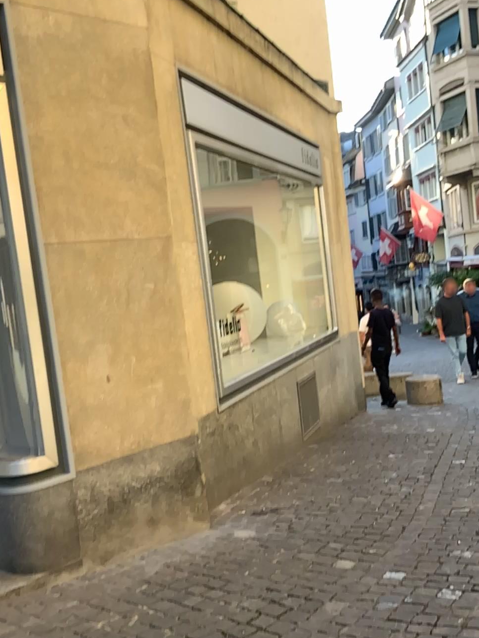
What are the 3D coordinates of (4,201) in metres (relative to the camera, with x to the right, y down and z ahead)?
(-1.19, -0.60, 4.10)

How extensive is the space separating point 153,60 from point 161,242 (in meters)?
1.08

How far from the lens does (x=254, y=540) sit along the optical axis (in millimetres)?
4468

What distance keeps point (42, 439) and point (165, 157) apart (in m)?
1.80

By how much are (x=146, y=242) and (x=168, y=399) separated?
0.92m

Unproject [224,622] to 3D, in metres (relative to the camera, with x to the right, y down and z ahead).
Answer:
(-0.06, 1.29, 3.35)

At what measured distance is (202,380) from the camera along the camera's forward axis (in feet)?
16.0

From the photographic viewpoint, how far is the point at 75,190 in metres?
4.22

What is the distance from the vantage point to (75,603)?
144 inches

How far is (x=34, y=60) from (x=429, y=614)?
3216mm

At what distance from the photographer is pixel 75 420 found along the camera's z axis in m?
4.17

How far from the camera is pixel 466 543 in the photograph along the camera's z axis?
163 inches

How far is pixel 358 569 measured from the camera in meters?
3.88

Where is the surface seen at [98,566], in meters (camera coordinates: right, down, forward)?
(-0.74, 1.30, 4.16)

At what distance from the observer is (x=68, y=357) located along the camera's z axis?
4142 millimetres

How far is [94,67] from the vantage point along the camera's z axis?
14.3 feet
